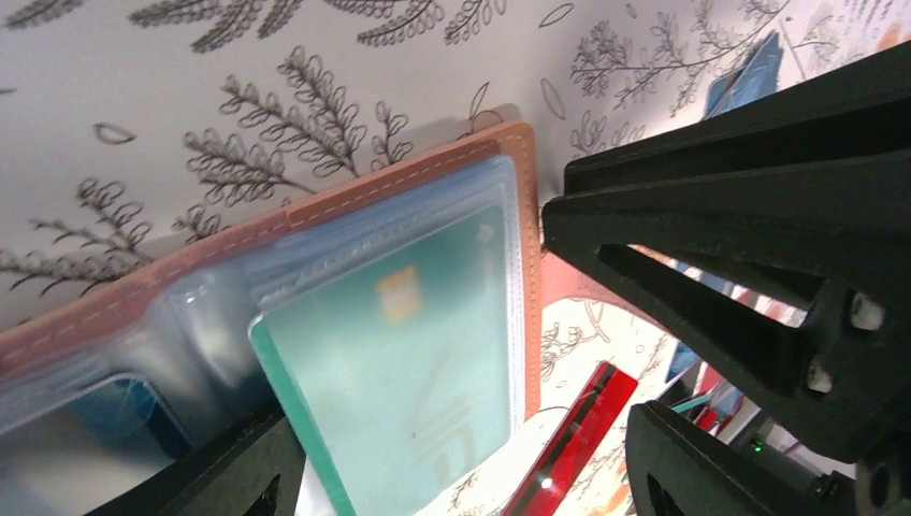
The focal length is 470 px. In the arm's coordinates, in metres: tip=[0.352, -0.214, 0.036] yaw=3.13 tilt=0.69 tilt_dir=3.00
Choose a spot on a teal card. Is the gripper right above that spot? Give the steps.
Teal card: at (384, 346)
Going straight down, the gripper lands at: (425, 384)
Gap right in the picture ≈ -0.009 m
Gap up in the picture ≈ 0.016 m
Picture right, in the arm's axes = (cos(yaw), sin(yaw)) = (cos(3.13), sin(3.13)) = (-1.000, 0.012)
Picture up, in the arm's axes = (-sin(yaw), cos(yaw)) = (-0.012, -1.000)
Move = gap right × picture right + gap up × picture up = -0.009 × (-1.000, 0.012) + 0.016 × (-0.012, -1.000) = (0.009, -0.016) m
Goal = tip + move = (0.352, -0.214) + (0.009, -0.016) = (0.361, -0.230) m
Distance to move = √(0.009² + (-0.016)²) = 0.018 m
Lined up (within 0.02 m)? 0.018 < 0.02, so yes
